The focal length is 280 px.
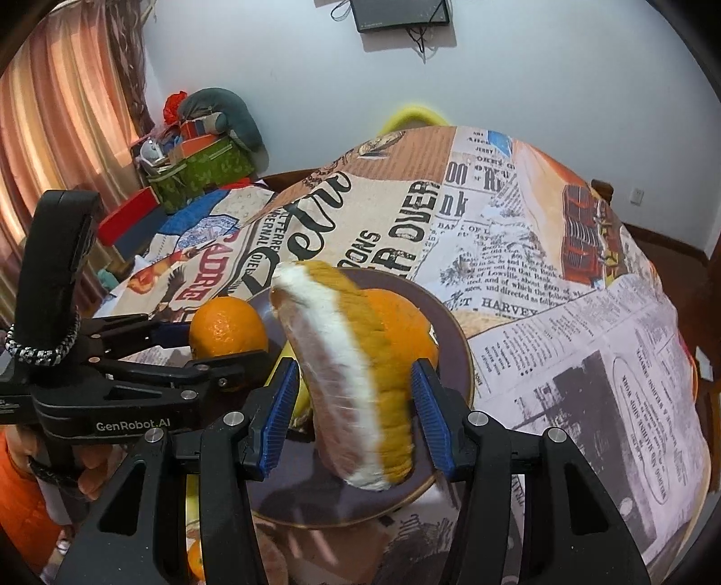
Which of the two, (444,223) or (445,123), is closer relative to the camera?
(444,223)

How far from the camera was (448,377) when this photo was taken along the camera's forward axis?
0.153m

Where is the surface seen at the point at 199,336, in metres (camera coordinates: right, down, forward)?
(-0.098, 0.025, 0.159)

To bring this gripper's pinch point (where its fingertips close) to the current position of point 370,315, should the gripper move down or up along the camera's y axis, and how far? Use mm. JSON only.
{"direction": "up", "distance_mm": 29}

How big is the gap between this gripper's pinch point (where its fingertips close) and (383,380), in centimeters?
2.1

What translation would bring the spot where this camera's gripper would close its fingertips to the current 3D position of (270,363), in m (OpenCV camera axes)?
(-0.050, 0.003, 0.030)

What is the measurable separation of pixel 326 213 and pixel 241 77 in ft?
4.866

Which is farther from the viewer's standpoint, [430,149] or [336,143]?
[336,143]

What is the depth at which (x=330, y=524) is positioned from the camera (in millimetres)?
103

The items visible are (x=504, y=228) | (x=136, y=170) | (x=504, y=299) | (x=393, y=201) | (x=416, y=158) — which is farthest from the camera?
(x=136, y=170)

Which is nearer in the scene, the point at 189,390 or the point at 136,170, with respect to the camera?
the point at 189,390

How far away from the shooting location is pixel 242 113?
1209 millimetres

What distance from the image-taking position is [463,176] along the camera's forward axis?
1.187ft

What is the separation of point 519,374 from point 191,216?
1.017 meters

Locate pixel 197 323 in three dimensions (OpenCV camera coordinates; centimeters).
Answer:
(-10.2, 1.6, 16.3)

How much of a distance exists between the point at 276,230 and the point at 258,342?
20.7 centimetres

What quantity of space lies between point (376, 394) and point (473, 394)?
71 mm

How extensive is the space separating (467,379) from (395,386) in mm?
59

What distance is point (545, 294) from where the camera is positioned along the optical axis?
19.7cm

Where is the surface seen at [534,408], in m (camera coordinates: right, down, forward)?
(0.110, 0.067, 0.133)

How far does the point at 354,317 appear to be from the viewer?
0.399ft

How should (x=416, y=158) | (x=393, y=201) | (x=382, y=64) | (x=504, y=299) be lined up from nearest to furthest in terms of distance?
(x=504, y=299)
(x=393, y=201)
(x=416, y=158)
(x=382, y=64)

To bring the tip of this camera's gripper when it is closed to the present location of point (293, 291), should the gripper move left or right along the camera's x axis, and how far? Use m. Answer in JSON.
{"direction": "left", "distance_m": 0.029}

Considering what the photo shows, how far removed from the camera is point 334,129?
49.44 inches

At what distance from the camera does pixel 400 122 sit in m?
1.103

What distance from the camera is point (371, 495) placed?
0.114 metres

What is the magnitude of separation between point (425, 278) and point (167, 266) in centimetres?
35.1
